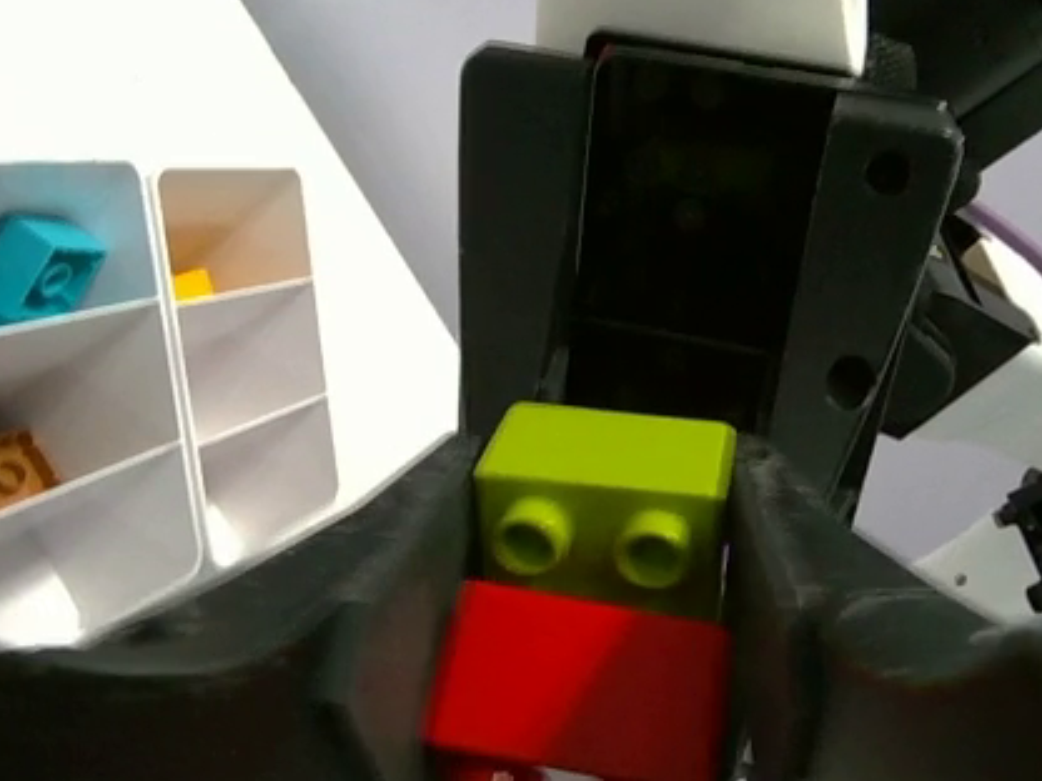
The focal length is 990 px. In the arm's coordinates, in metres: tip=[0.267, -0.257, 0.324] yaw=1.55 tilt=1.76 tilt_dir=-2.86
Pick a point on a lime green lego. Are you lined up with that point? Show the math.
Lime green lego: at (597, 499)
Spot straight below the gripper: left of the image
Offset right in the image ≈ -0.009 m (measured parallel to the ground, though from here the point appears right of the landing spot)
Offset up in the image ≈ -0.023 m
Image right, in the arm's axes = (cos(yaw), sin(yaw)) = (cos(1.55), sin(1.55)) = (0.021, 1.000)
Image up, in the arm's axes = (-sin(yaw), cos(yaw)) = (-1.000, 0.021)
Move = offset right · image right + offset up · image up = -0.009 · (0.021, 1.000) + (-0.023) · (-1.000, 0.021) = (0.023, -0.009) m
Goal = tip + move = (0.267, -0.257) + (0.023, -0.009) = (0.290, -0.266) m
Length of the move = √(0.023² + (-0.009)²) = 0.025 m
Lined up (within 0.02 m)? 0.025 ≥ 0.02, so no
